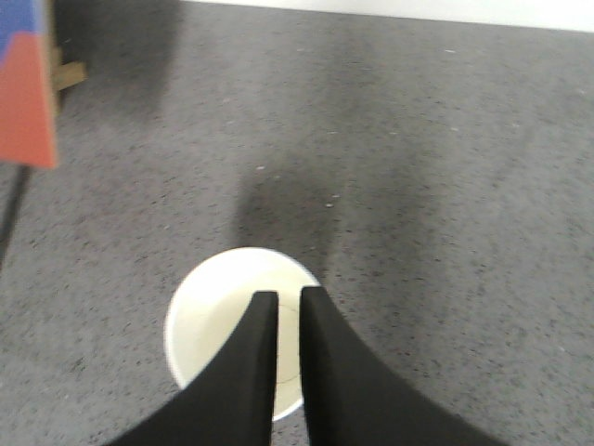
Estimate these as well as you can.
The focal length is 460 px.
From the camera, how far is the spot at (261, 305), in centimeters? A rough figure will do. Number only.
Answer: 10
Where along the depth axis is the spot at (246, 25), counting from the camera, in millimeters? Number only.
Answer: 484
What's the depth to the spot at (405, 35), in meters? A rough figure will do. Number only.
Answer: 0.46
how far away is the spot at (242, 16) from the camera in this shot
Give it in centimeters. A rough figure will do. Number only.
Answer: 49
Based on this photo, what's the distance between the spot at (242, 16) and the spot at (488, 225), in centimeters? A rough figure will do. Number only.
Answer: 32
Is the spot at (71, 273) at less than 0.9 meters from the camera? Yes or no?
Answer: yes
